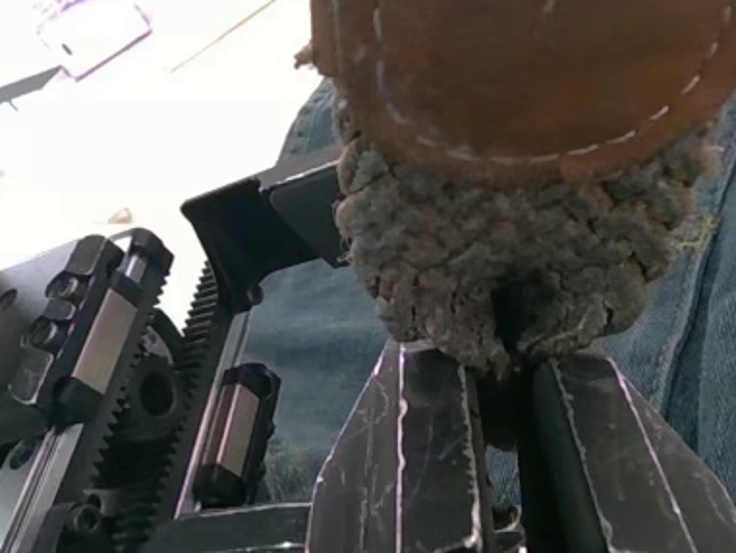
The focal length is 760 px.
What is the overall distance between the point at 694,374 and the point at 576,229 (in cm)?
16.0

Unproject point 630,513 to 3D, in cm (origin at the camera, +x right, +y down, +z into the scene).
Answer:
(2.1, 1.9, 6.0)

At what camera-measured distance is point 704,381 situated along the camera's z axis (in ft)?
0.656

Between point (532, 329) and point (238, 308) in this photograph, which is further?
point (238, 308)

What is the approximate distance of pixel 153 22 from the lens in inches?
32.31

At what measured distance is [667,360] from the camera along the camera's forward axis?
21.1cm

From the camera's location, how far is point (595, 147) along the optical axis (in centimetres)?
6.3

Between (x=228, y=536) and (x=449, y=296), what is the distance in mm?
60

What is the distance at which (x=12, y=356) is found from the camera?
12.9 cm

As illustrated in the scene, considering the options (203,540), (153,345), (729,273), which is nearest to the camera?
(203,540)

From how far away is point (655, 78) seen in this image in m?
0.060

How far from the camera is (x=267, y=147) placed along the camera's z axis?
1.556ft

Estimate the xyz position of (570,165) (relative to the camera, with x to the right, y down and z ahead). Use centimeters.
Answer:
(1.7, -0.9, 6.4)

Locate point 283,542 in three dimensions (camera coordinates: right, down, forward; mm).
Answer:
(-11, 36, 106)

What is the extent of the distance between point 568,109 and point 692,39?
11 millimetres

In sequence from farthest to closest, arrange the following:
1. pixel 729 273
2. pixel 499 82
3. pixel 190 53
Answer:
pixel 190 53, pixel 729 273, pixel 499 82

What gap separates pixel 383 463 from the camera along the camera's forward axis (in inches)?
2.59

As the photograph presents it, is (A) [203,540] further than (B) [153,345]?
No

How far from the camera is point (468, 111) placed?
63mm

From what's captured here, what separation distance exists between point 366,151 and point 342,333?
0.238 m

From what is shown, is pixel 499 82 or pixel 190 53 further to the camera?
pixel 190 53

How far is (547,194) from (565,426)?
2.1cm
